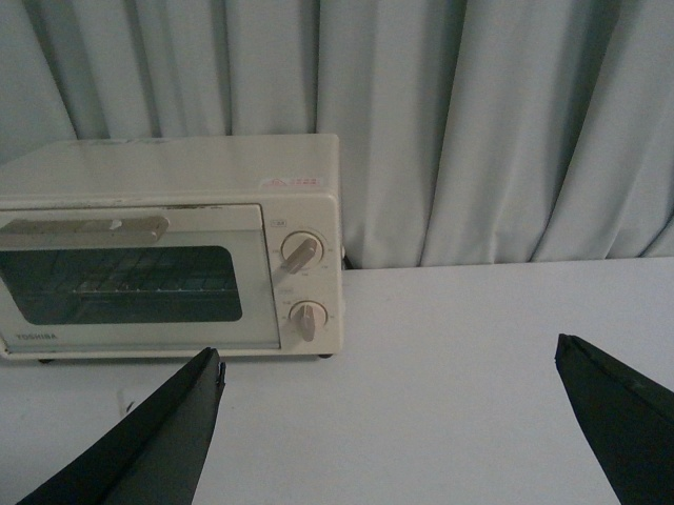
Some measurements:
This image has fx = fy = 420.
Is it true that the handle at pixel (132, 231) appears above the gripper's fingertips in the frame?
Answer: Yes.
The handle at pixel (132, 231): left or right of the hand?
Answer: Left.
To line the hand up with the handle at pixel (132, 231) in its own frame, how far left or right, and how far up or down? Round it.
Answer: 0.17 meters left and 0.08 meters down.
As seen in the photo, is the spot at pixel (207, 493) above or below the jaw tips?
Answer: Below.
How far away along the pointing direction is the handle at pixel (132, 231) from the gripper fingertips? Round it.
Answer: 0.22 meters.
